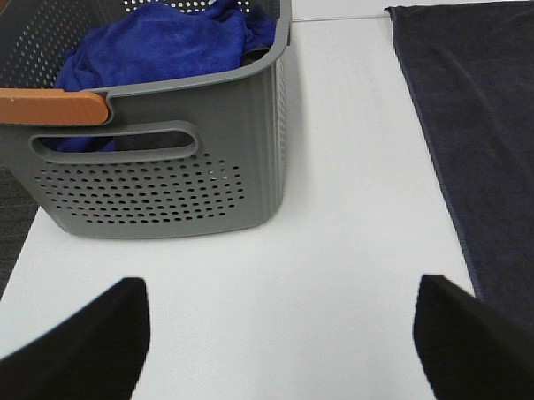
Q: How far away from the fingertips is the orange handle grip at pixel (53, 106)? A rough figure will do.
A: about 24 centimetres
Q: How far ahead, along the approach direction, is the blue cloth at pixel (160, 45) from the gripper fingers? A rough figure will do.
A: about 39 centimetres
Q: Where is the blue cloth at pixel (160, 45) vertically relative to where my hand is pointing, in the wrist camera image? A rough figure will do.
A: 5 centimetres up
